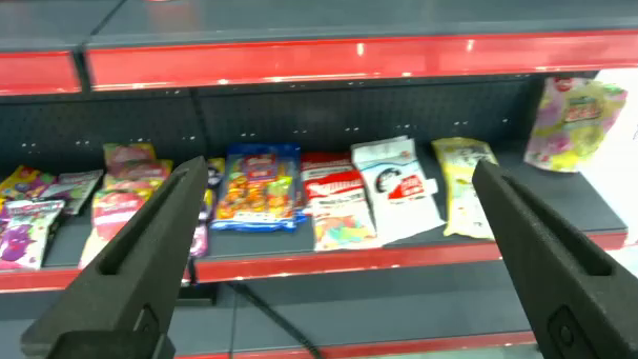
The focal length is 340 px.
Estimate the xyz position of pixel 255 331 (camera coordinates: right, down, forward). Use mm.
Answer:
(-171, 413, 935)

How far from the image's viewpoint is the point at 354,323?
3.092 feet

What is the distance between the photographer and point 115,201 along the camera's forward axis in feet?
2.303

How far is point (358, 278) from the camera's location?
1.027 meters

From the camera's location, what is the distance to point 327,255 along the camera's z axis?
652 mm

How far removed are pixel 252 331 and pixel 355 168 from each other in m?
0.537

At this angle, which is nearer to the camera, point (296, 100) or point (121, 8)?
point (121, 8)

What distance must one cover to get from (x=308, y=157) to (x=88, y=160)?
523mm

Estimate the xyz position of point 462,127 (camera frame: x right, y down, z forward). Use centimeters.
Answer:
(34.8, -12.3, 83.9)

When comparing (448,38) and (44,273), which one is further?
(44,273)

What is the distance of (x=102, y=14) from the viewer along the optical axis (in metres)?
0.413

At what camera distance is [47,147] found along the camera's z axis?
79.0 centimetres

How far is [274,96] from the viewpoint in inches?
29.20

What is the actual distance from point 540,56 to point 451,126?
468 millimetres

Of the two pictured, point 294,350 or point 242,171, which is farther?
point 294,350

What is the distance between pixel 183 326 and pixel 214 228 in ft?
1.461

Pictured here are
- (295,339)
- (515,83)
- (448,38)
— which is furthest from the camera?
(295,339)

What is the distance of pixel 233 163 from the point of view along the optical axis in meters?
0.757

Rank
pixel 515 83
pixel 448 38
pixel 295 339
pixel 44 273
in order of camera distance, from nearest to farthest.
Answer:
pixel 448 38
pixel 44 273
pixel 515 83
pixel 295 339

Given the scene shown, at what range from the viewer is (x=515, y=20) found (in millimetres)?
372

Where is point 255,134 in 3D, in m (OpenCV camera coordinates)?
(-0.145, -0.103, 0.803)

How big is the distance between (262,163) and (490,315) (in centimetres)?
75.5

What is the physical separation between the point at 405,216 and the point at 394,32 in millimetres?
399
